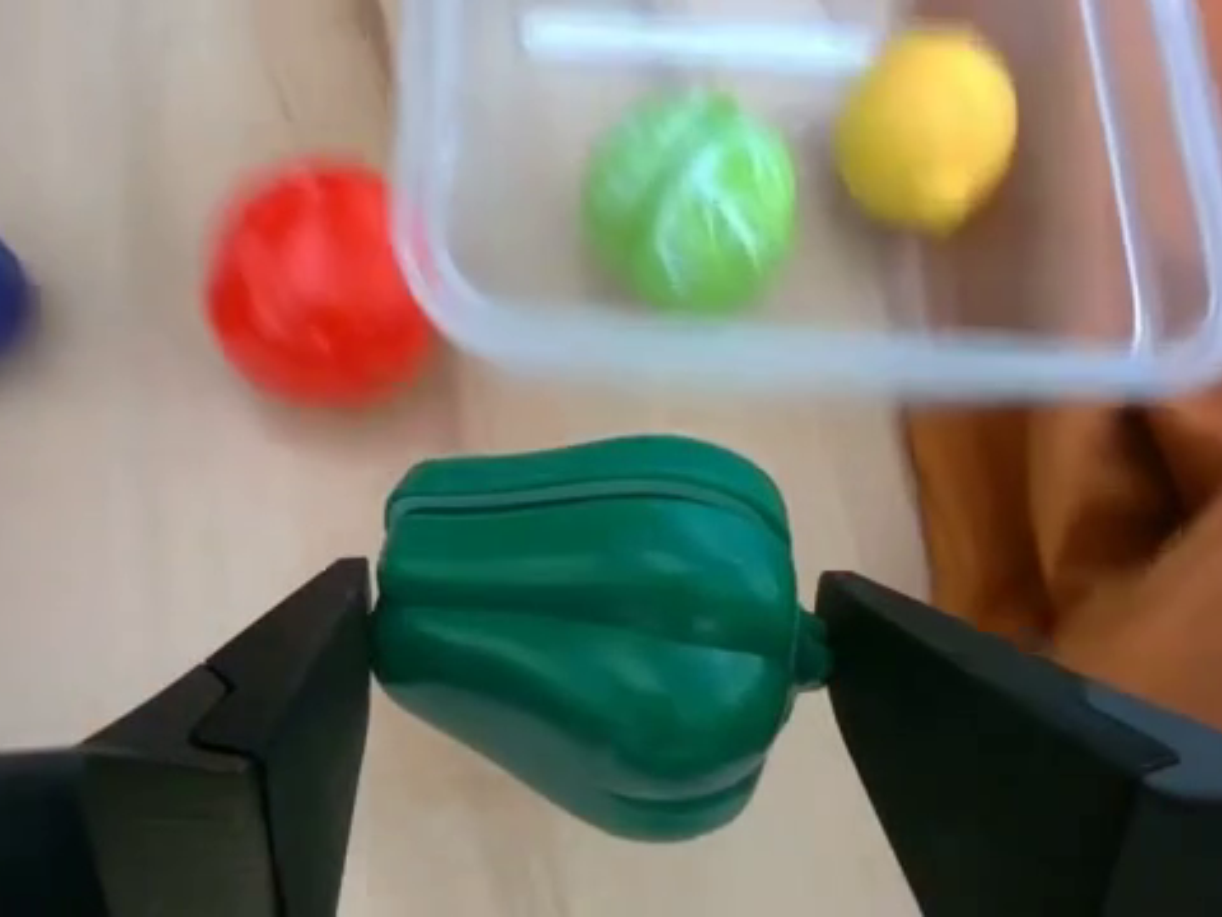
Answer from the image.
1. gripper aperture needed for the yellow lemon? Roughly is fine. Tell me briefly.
43 mm, roughly.
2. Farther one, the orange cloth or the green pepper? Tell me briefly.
The orange cloth.
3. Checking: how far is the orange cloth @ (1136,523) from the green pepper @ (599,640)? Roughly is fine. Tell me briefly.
Best guess: 171 mm.
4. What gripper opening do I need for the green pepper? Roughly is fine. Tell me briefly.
55 mm wide.
